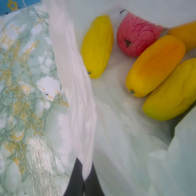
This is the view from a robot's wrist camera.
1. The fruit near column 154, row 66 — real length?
110 millimetres
